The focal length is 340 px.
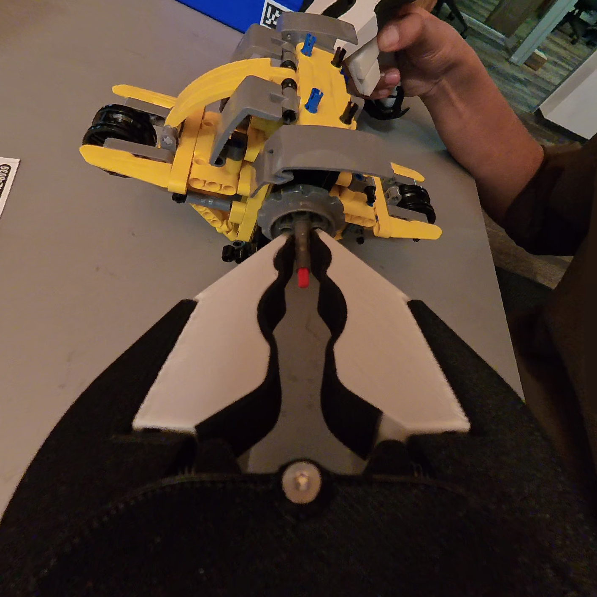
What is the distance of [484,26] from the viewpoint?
3218 millimetres

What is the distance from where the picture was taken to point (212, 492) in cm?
5.4

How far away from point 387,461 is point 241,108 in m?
0.130

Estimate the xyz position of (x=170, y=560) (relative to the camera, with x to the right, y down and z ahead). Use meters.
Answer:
(-0.016, 0.033, 0.048)

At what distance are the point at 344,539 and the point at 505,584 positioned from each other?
20mm

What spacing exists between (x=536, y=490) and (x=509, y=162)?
1.385ft

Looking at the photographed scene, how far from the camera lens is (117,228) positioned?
21.7 centimetres

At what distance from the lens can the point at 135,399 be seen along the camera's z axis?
7.1 cm

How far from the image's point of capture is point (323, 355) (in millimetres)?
227

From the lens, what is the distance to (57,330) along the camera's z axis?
0.182 meters

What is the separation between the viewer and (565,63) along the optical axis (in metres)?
3.481

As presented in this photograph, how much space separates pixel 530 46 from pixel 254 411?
441.8 centimetres

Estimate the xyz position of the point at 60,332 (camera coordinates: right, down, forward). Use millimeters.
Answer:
(-123, 16, 182)

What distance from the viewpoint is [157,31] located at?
12.48 inches

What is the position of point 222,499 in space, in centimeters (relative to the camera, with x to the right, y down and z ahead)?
(-1.1, 2.9, 5.3)

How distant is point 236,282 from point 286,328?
4.97 inches

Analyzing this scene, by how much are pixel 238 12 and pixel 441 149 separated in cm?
28.1

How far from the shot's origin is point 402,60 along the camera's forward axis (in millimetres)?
292
